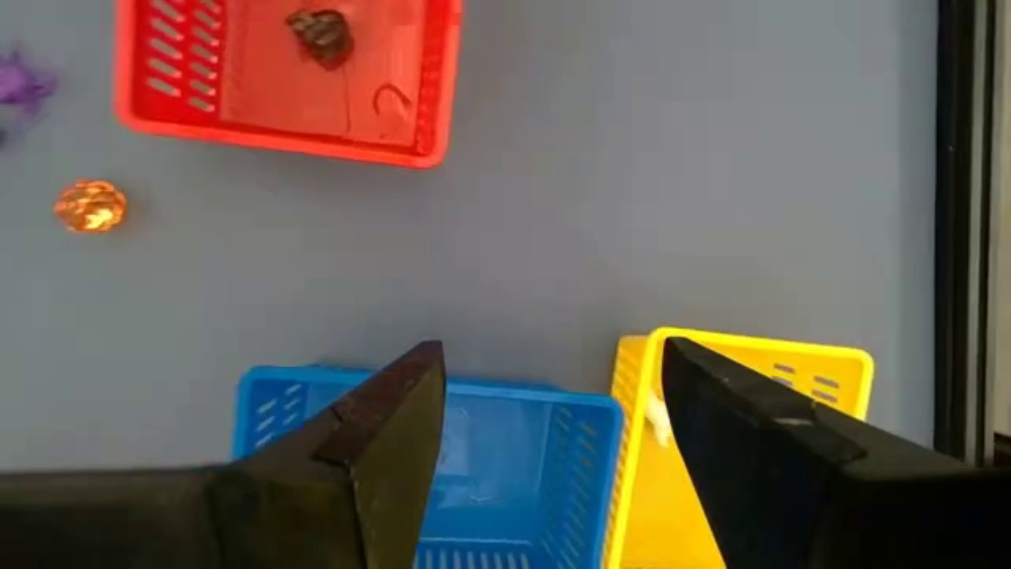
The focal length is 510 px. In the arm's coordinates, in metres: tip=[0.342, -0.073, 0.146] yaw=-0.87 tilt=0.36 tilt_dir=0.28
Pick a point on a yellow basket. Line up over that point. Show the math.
Yellow basket: at (657, 528)
Where the gripper would land: (480, 308)
Gap right in the picture ≈ 0.100 m
Gap up in the picture ≈ -0.125 m
Picture right, in the arm's axes = (cos(yaw), sin(yaw)) = (cos(-0.87), sin(-0.87)) = (0.645, -0.764)
Picture up, in the arm's axes = (-sin(yaw), cos(yaw)) = (0.764, 0.645)
Move = gap right × picture right + gap up × picture up = 0.100 × (0.645, -0.764) + (-0.125) × (0.764, 0.645) = (-0.031, -0.157) m
New position = tip + move = (0.342, -0.073) + (-0.031, -0.157) = (0.311, -0.230) m
Distance to move = √((-0.031)² + (-0.157)²) = 0.160 m
Lined up already (within 0.02 m)? 0.160 ≥ 0.02, so no
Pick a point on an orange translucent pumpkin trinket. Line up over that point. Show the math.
Orange translucent pumpkin trinket: at (89, 207)
Where the gripper would land: (480, 308)
Gap right in the picture ≈ -0.167 m
Gap up in the picture ≈ 0.045 m
Picture right, in the arm's axes = (cos(yaw), sin(yaw)) = (cos(-0.87), sin(-0.87)) = (0.645, -0.764)
Picture up, in the arm's axes = (-sin(yaw), cos(yaw)) = (0.764, 0.645)
Move = gap right × picture right + gap up × picture up = -0.167 × (0.645, -0.764) + 0.045 × (0.764, 0.645) = (-0.073, 0.157) m
New position = tip + move = (0.342, -0.073) + (-0.073, 0.157) = (0.269, 0.084) m
Distance to move = √((-0.073)² + 0.157²) = 0.173 m
Lined up already (within 0.02 m)? 0.173 ≥ 0.02, so no
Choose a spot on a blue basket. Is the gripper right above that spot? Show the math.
Blue basket: at (525, 471)
Where the gripper would land: (480, 308)
Gap right in the picture ≈ 0.024 m
Gap up in the picture ≈ -0.086 m
Picture right, in the arm's axes = (cos(yaw), sin(yaw)) = (cos(-0.87), sin(-0.87)) = (0.645, -0.764)
Picture up, in the arm's axes = (-sin(yaw), cos(yaw)) = (0.764, 0.645)
Move = gap right × picture right + gap up × picture up = 0.024 × (0.645, -0.764) + (-0.086) × (0.764, 0.645) = (-0.050, -0.074) m
New position = tip + move = (0.342, -0.073) + (-0.050, -0.074) = (0.292, -0.147) m
Distance to move = √((-0.050)² + (-0.074)²) = 0.089 m
Lined up (within 0.02 m)? 0.089 ≥ 0.02, so no
